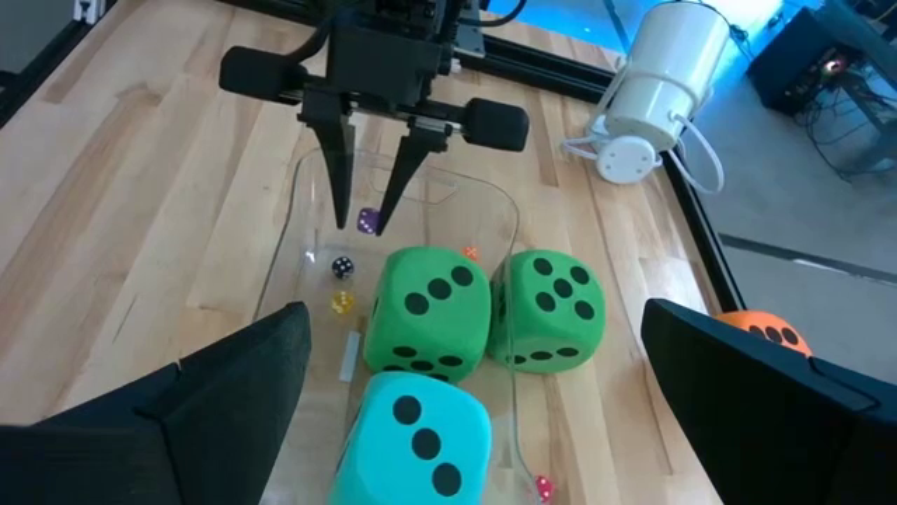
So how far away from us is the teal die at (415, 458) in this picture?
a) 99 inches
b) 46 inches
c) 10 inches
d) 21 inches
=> c
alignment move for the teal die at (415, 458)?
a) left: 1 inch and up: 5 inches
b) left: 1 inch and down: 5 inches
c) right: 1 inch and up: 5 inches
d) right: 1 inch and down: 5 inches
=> b
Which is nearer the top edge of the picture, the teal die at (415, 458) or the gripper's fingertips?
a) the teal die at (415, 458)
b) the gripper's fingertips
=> b
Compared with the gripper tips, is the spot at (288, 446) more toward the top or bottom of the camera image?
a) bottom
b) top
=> a
